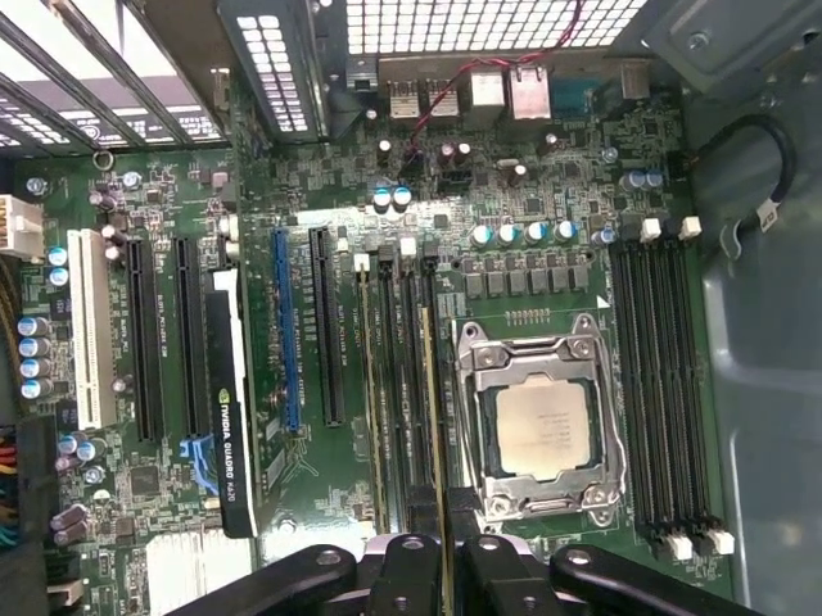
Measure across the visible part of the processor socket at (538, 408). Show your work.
Physical size ≈ 8.3 cm
Edges: (534, 337), (546, 514)
Apparent size = √((546 − 534)² + (514 − 337)²) = 177 px
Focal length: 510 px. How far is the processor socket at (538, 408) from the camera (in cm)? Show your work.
Distance from the camera = focal length × physical size / apparent size = 510 × 8.3 / 177 = 23.9 cm
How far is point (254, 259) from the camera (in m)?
0.178
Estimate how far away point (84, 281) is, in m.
0.218
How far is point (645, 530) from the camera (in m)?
0.243
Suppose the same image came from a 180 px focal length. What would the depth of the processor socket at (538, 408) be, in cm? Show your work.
Distance from the camera = focal length × physical size / apparent size = 180 × 8.3 / 177 = 8.4 cm
